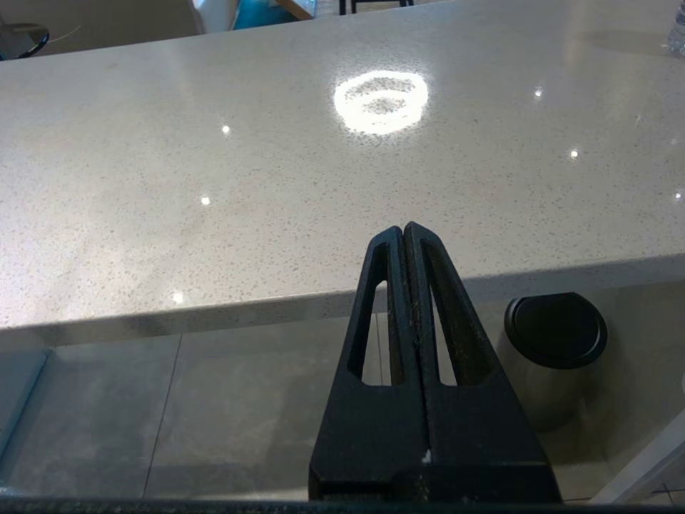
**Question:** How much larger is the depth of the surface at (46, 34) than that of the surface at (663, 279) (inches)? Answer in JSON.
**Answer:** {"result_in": 48.8}

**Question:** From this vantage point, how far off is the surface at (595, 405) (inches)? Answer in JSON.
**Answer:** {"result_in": 41.5}

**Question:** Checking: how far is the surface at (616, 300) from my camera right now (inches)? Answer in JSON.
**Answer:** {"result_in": 35.8}

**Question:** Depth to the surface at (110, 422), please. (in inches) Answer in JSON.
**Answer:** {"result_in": 49.4}

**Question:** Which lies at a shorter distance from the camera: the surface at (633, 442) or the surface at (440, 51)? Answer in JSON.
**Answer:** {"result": "surface at (440, 51)"}

